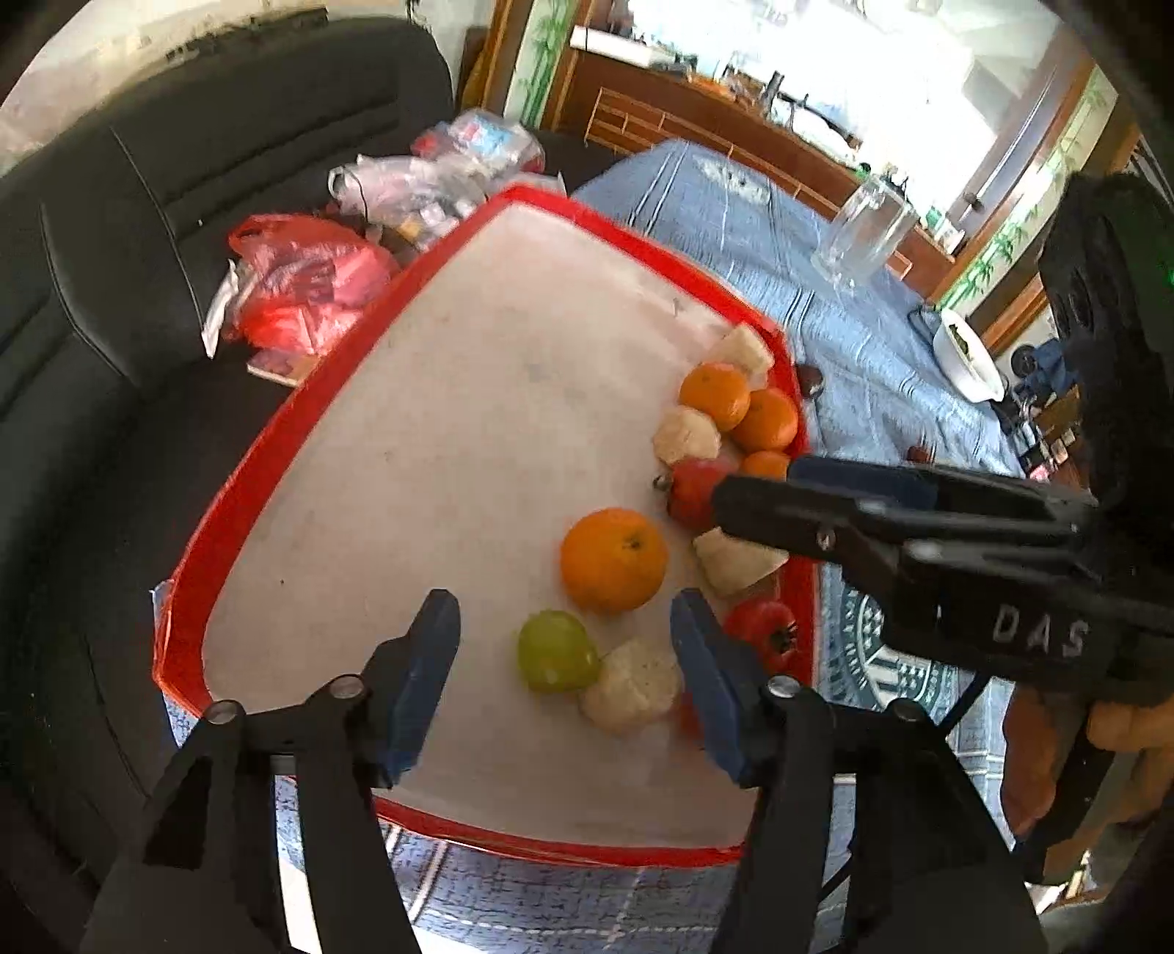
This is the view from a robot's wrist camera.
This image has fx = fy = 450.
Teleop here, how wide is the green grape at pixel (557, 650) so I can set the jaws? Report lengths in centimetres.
2.4

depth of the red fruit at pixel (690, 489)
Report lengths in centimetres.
17.5

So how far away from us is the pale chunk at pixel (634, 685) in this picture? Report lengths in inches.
4.8

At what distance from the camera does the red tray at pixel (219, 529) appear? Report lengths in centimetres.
9.8

